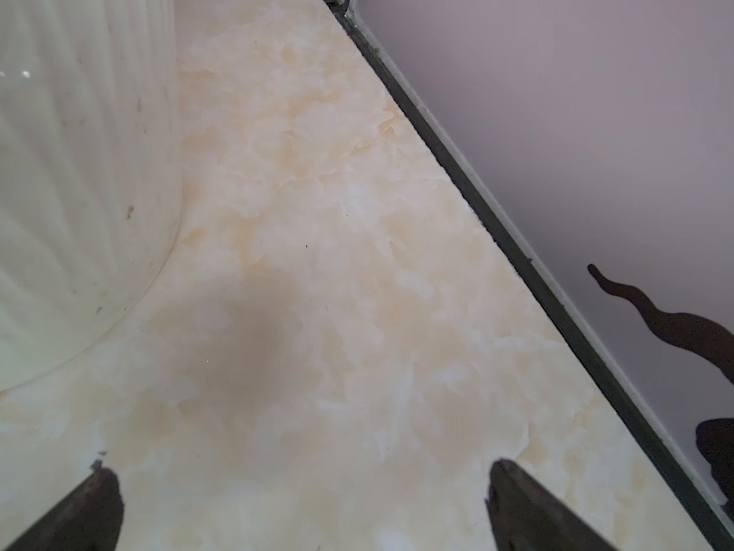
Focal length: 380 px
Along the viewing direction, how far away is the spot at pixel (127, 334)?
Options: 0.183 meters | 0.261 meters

0.183 meters

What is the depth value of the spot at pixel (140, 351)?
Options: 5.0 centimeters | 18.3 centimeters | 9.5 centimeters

18.3 centimeters

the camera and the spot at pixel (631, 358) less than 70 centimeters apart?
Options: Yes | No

Yes

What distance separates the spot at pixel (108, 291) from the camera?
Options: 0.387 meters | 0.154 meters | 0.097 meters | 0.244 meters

0.154 meters

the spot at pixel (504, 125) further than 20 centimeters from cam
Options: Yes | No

Yes

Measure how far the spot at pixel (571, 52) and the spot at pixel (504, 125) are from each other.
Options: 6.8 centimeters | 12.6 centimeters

6.8 centimeters

